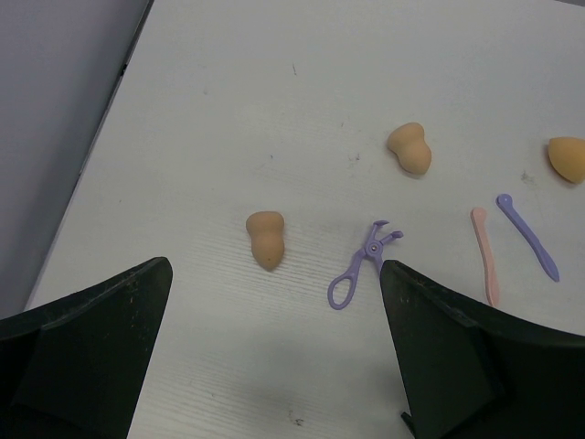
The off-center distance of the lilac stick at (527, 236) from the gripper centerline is 26.0 centimeters right.
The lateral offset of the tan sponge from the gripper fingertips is 1.6 centimeters left.
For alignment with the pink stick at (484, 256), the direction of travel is right.
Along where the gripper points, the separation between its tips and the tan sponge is 12.5 centimeters.
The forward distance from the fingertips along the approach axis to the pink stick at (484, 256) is 12.9 centimeters.
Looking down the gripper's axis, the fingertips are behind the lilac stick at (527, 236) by 15.0 centimeters.
